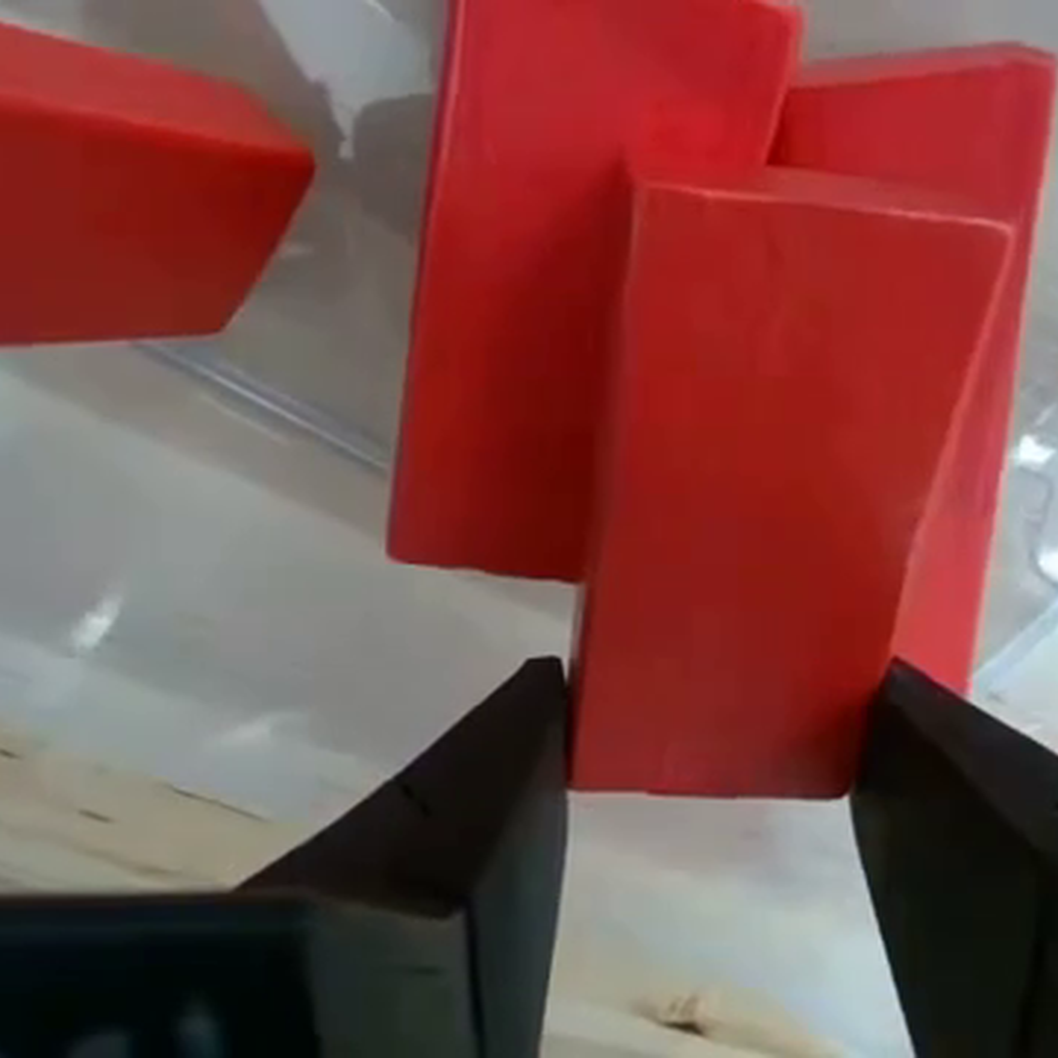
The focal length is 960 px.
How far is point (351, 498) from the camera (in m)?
0.143
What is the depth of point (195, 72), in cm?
11.1
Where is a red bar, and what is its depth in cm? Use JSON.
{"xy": [809, 274], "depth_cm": 7.5}
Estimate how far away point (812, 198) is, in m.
0.074
